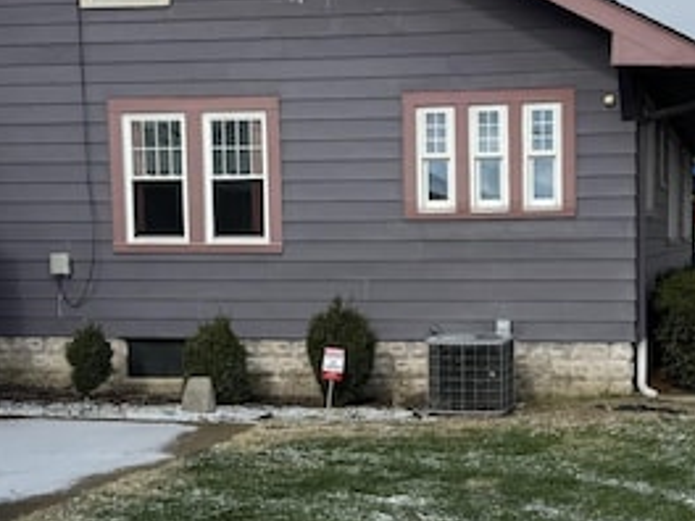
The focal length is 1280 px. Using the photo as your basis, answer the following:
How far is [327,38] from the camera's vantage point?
1276cm

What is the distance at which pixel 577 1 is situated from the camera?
11.4 meters

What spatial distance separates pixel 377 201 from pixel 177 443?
3457 mm

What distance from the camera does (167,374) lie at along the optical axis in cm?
1347

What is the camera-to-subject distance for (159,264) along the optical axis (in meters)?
13.3

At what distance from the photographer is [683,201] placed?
18989mm

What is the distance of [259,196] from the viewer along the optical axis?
13.1m

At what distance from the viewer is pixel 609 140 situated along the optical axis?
1187 cm

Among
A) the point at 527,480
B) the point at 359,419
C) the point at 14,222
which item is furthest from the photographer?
the point at 14,222

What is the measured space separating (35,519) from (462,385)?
4.88m

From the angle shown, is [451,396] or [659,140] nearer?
[451,396]

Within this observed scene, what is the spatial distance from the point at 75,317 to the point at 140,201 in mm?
1390

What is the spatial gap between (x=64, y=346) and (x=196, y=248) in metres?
1.74

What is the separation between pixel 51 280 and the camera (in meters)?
13.6

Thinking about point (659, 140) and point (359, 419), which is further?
point (659, 140)

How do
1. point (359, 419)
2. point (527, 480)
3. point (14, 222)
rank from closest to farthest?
point (527, 480) → point (359, 419) → point (14, 222)

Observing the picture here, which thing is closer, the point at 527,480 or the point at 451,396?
the point at 527,480

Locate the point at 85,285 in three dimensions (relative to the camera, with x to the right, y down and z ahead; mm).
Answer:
(-2669, 272, 13548)

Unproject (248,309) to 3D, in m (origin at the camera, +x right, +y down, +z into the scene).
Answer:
(-0.98, 0.50, 13.10)

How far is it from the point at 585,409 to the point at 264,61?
4692 millimetres

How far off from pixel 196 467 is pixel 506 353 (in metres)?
3.48

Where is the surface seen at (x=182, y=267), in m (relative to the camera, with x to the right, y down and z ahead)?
(-1.65, 0.08, 13.26)

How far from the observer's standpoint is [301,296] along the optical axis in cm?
1293
